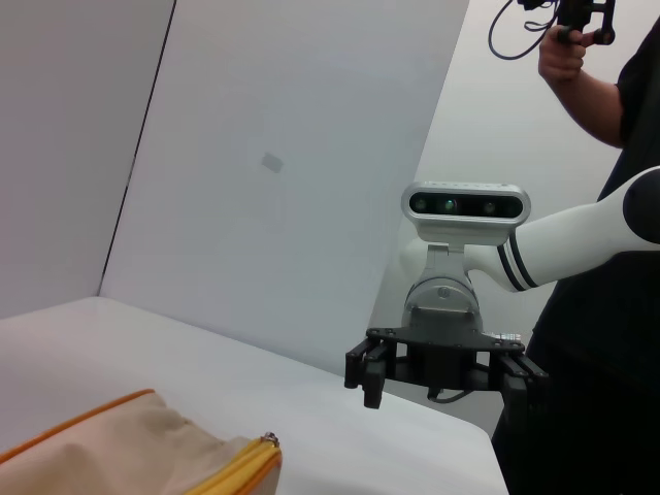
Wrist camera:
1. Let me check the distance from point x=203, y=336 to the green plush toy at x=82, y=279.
Not in frame
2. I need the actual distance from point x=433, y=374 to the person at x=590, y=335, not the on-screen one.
Approximately 51.4 centimetres
